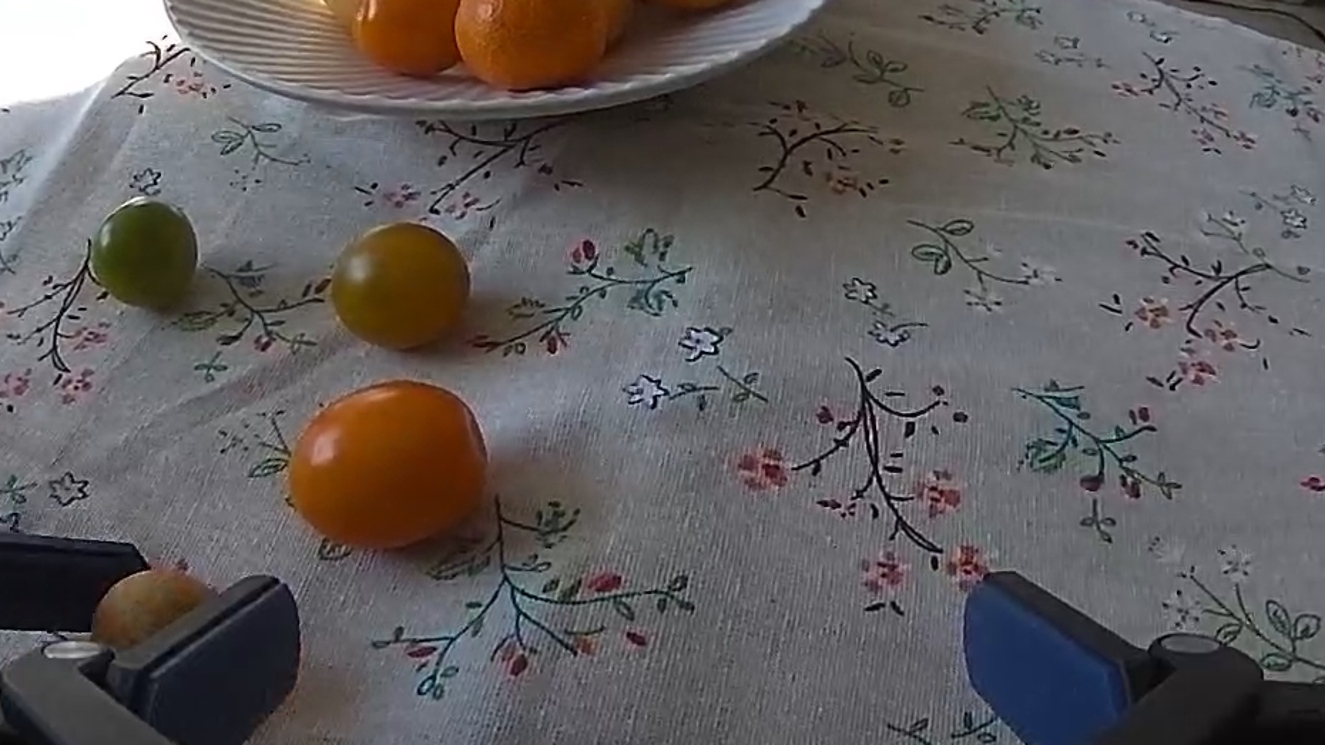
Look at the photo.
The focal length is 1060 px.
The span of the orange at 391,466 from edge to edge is 4cm.
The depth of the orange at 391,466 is 18cm.
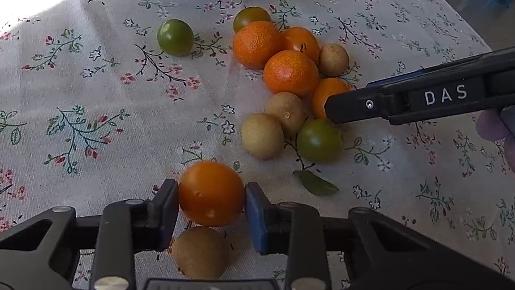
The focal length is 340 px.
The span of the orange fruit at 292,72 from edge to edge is 4cm.
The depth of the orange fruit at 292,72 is 21cm.
